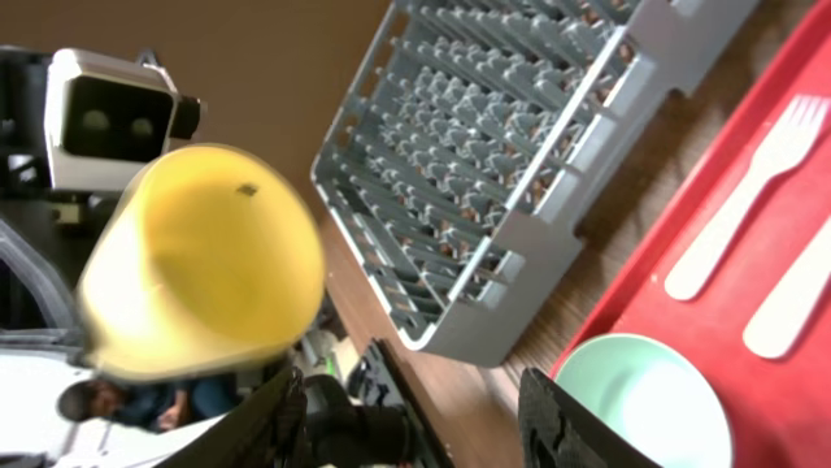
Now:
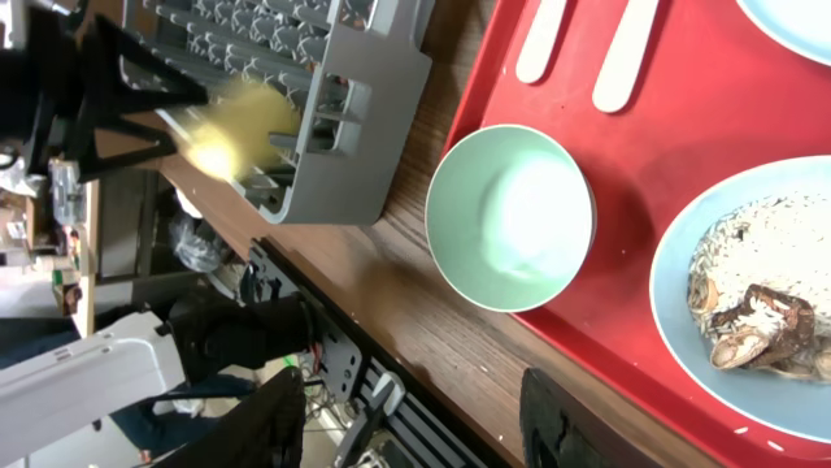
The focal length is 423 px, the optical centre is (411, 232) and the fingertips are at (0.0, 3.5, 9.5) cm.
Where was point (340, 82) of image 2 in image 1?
[501, 251]
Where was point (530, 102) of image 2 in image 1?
[675, 316]
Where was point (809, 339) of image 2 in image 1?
out of view
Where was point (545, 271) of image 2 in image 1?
out of view
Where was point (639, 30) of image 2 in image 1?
[807, 290]
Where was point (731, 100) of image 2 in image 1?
out of view
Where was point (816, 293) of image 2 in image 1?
out of view
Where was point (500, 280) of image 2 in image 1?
out of view
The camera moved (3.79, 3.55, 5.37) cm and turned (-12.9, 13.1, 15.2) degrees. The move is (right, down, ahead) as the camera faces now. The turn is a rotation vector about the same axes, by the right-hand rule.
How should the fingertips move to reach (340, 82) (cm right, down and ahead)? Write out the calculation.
In image 1: (501, 251)
Lens distortion: small
With the camera's turn undone = (501, 251) rotated by (12.9, -13.1, -15.2) degrees = (394, 145)
Parallax in y = 145 - 82 = 63 px
Pixels from centre = 145 - 232 = -87 px
Depth = (focal length * move down - pixels from centre * move ahead) / parallax = (423 * 3.55 - (-87) * 5.37) / 63 = (1501.65 - (-467.19)) / 63 = 1968.84 / 63 = 31.3 cm
Right of the camera = (x - centre x) * depth / focal length = (340 - 411) * 31.3 / 423 = -5.3 cm
Down from the camera = (y - centre y) * depth / focal length = (82 - 232) * 31.3 / 423 = -11.1 cm
Offset = (right, down, depth) - fingertips = (-5.3, -11.1, 31.3) - (0.0, 3.5, 9.5) = (-5.3, -14.6, 21.8) cm
Between the fingers? no
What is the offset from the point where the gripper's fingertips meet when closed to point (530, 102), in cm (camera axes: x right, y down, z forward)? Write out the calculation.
In image 1: (675, 316)
Lens distortion: small
With the camera's turn undone = (675, 316) rotated by (12.9, -13.1, -15.2) degrees = (555, 164)
Parallax in y = 164 - 102 = 62 px
Pixels from centre = 164 - 232 = -68 px
Depth = (focal length * move down - pixels from centre * move ahead) / parallax = (423 * 3.55 - (-68) * 5.37) / 62 = (1501.65 - (-365.16)) / 62 = 1866.81 / 62 = 30.1 cm
Right of the camera = (x - centre x) * depth / focal length = (530 - 411) * 30.1 / 423 = 8.5 cm
Down from the camera = (y - centre y) * depth / focal length = (102 - 232) * 30.1 / 423 = -9.3 cm
Offset = (right, down, depth) - fingertips = (8.5, -9.3, 30.1) - (0.0, 3.5, 9.5) = (8.5, -12.8, 20.6) cm
Between the fingers? no
